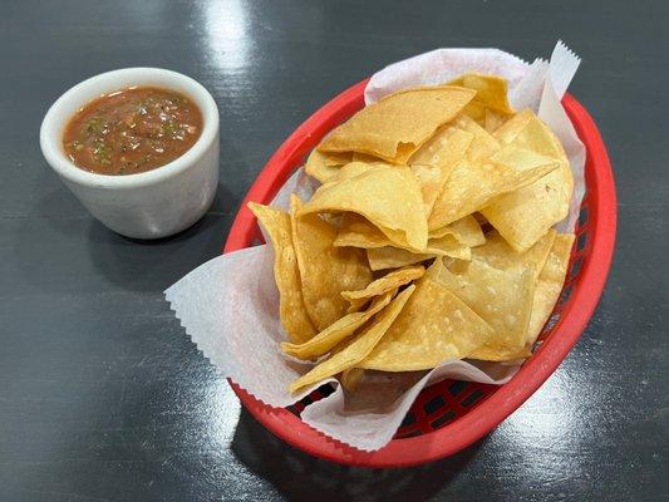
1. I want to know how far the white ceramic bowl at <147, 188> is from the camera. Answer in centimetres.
49
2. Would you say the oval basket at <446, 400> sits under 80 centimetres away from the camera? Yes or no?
Yes.
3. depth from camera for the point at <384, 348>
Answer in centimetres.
45
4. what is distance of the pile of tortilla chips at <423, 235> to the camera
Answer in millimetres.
449
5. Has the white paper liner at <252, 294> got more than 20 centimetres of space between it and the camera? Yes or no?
Yes.
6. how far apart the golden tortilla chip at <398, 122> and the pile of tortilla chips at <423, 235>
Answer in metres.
0.07
